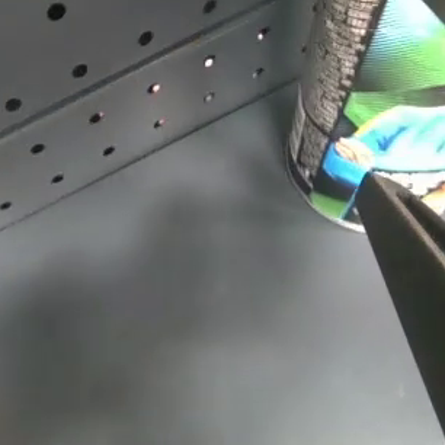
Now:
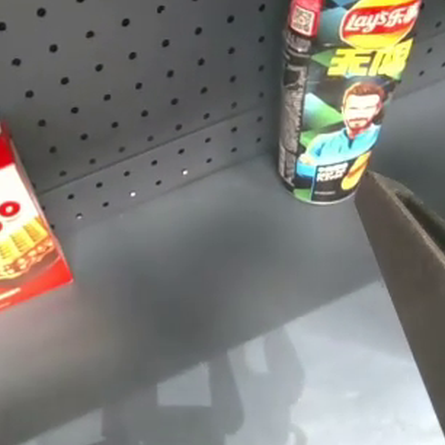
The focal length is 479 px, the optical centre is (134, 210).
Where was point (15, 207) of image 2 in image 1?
out of view
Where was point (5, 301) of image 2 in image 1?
out of view
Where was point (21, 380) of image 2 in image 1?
out of view
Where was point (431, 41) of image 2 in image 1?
out of view
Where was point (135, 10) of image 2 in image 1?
out of view
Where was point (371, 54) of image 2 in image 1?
out of view
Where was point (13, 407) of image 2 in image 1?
out of view
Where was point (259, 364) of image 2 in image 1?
out of view
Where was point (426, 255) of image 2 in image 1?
on the gripper
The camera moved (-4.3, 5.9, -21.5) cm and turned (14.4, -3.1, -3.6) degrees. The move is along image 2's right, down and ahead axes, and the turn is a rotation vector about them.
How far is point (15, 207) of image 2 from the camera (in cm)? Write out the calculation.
Same point in image 1: out of view, so can't triangulate
Estimated depth ≈ 30.0 cm
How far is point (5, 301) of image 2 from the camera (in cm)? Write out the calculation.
Same point in image 1: out of view, so can't triangulate
Estimated depth ≈ 37.1 cm
